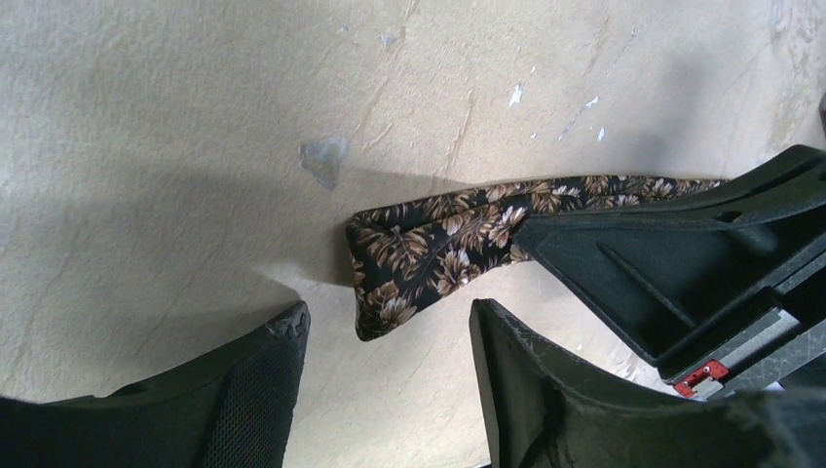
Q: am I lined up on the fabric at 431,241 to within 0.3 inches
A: no
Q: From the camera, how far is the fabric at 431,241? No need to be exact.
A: 6 inches
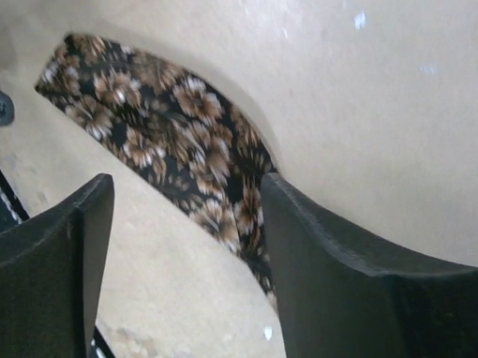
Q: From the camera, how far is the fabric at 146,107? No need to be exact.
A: 9 inches
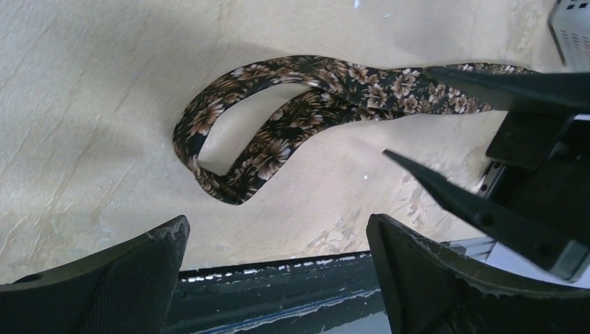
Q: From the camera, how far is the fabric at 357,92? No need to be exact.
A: 9 inches
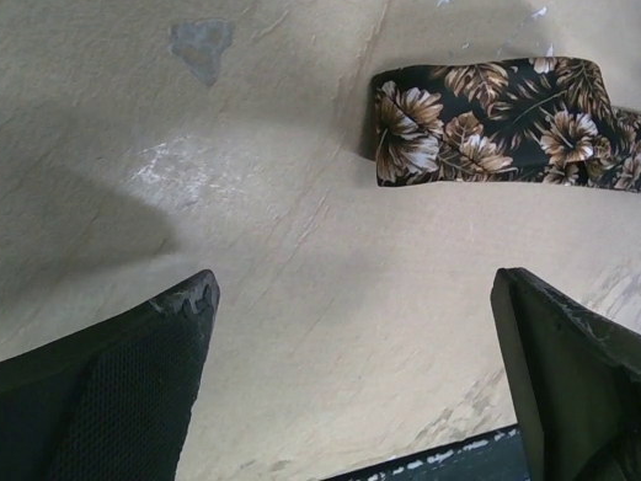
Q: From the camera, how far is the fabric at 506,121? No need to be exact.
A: 7 inches
